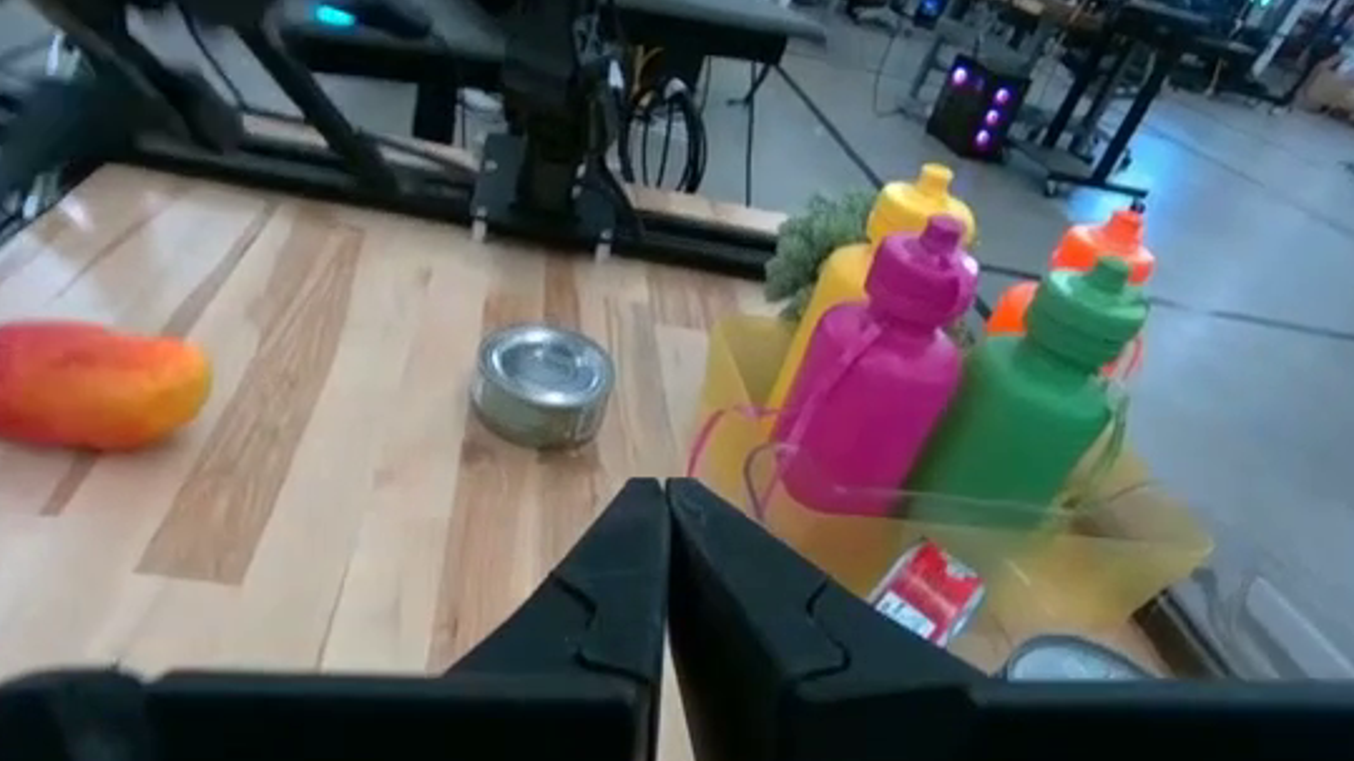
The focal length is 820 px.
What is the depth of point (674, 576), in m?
0.087
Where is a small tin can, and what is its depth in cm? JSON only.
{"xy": [928, 593], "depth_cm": 33.4}
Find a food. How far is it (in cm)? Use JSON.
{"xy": [51, 383], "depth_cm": 38.7}
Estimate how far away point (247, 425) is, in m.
0.450
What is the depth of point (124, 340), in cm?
40.5
